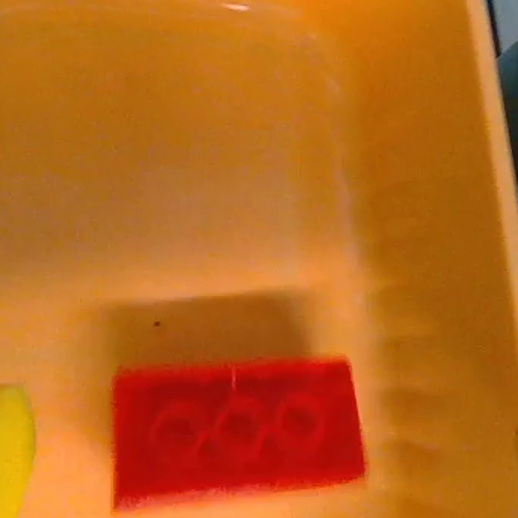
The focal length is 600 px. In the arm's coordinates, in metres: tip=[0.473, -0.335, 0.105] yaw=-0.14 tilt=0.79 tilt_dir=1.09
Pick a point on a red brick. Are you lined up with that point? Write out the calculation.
Red brick: at (239, 428)
Where the gripper would land if it went straight down: (195, 397)
Error right in the picture ≈ 0.011 m
Error up in the picture ≈ -0.008 m
Picture right, in the arm's axes = (cos(yaw), sin(yaw)) = (cos(-0.14), sin(-0.14)) = (0.990, -0.140)
Picture up, in the arm's axes = (-sin(yaw), cos(yaw)) = (0.140, 0.990)
Move = error right × picture right + error up × picture up = 0.011 × (0.990, -0.140) + (-0.008) × (0.140, 0.990) = (0.010, -0.009) m
Goal = tip + move = (0.473, -0.335) + (0.010, -0.009) = (0.483, -0.344) m
Distance to move = √(0.010² + (-0.009)²) = 0.013 m
Lined up (within 0.02 m)? 0.013 < 0.02, so yes
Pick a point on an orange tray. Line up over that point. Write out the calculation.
Orange tray: at (163, 133)
Where the gripper would land if it went straight down: (195, 397)
Error right in the picture ≈ -0.007 m
Error up in the picture ≈ 0.080 m
Picture right, in the arm's axes = (cos(yaw), sin(yaw)) = (cos(-0.14), sin(-0.14)) = (0.990, -0.140)
Picture up, in the arm's axes = (-sin(yaw), cos(yaw)) = (0.140, 0.990)
Move = error right × picture right + error up × picture up = -0.007 × (0.990, -0.140) + 0.080 × (0.140, 0.990) = (0.004, 0.080) m
Goal = tip + move = (0.473, -0.335) + (0.004, 0.080) = (0.477, -0.255) m
Distance to move = √(0.004² + 0.080²) = 0.080 m
Already lined up (within 0.02 m)? 0.080 ≥ 0.02, so no
